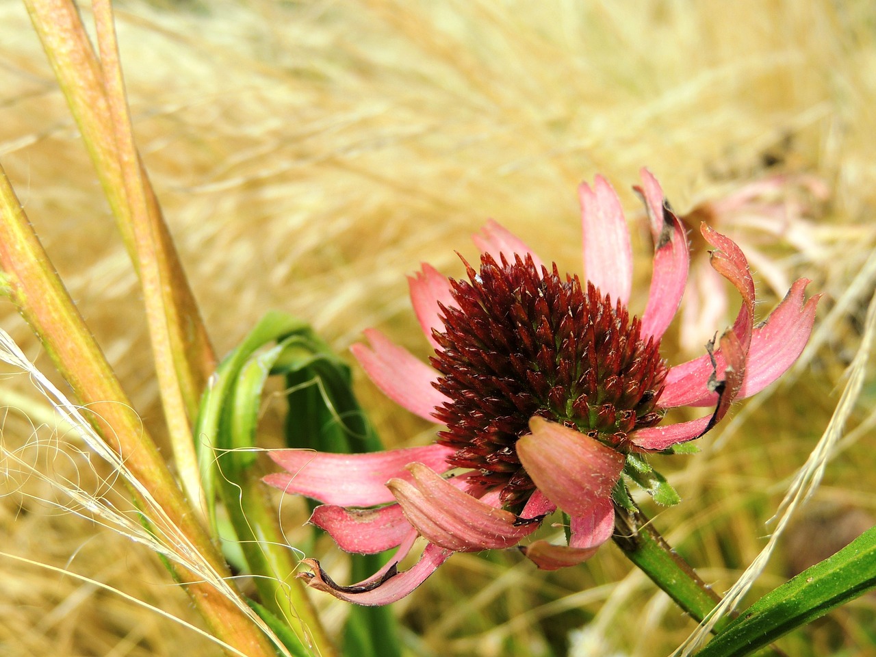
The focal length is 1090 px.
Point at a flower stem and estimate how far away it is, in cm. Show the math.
Position in the image: (663, 563)
Edge pixels: (615, 504), (722, 626)
Apparent span = sqrt((722 - 615)^2 + (626 - 504)^2) = 162 px
Actual span ≈ 2.0 cm
Depth = focal length * actual span / apparent span = 1090 * 2.0 / 162 = 13.5 cm
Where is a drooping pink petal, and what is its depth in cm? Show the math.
Position in the image: (350, 473)
Edge pixels: (263, 480), (445, 465)
Apparent span = sqrt((445 - 263)^2 + (480 - 465)^2) = 183 px
Actual span ≈ 2.6 cm
Depth = focal length * actual span / apparent span = 1090 * 2.6 / 183 = 15.5 cm
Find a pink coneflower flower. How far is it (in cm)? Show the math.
Position in the image: (537, 397)
Edge pixels: (309, 559), (743, 261)
Apparent span = sqrt((743 - 309)^2 + (559 - 261)^2) = 526 px
Actual span ≈ 7.4 cm
Depth = focal length * actual span / apparent span = 1090 * 7.4 / 526 = 15.3 cm
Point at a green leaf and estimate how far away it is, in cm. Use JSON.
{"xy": [651, 482], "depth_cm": 13.8}
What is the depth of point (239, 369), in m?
0.16
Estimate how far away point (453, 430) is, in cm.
15.8
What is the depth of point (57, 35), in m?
0.15
